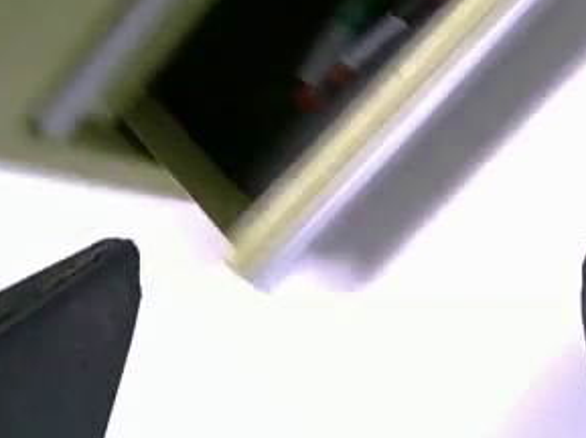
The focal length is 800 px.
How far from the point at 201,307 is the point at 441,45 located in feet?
0.607

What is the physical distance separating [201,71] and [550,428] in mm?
223

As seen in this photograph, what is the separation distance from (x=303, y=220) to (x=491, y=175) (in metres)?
0.100

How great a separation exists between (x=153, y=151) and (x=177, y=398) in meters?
0.136

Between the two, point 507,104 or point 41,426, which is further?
point 507,104

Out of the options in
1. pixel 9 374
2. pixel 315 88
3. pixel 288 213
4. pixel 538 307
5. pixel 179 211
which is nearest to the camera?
pixel 9 374

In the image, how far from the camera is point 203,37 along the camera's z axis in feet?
1.245

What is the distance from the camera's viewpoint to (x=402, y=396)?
35.4 centimetres

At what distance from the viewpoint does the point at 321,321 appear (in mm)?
371

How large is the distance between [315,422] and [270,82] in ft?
0.514

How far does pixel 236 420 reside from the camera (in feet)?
1.262

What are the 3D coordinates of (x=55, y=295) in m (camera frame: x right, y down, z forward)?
(-0.033, 0.011, 0.119)

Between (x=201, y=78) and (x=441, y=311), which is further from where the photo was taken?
(x=201, y=78)

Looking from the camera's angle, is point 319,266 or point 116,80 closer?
point 116,80

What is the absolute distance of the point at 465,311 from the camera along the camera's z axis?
1.131 feet

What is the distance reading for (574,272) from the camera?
0.327 m

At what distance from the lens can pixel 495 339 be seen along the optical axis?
1.111ft

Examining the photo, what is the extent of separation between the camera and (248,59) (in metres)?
0.372

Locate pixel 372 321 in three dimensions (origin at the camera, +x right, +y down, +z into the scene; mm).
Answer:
(36, 46, 361)

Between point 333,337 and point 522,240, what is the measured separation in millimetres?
97

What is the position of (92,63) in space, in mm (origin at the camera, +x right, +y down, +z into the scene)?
(-65, -51, 267)

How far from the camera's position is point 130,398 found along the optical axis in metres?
0.408

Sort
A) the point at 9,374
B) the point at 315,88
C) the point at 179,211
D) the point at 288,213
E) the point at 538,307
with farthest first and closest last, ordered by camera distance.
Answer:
the point at 179,211 > the point at 315,88 > the point at 538,307 > the point at 288,213 > the point at 9,374
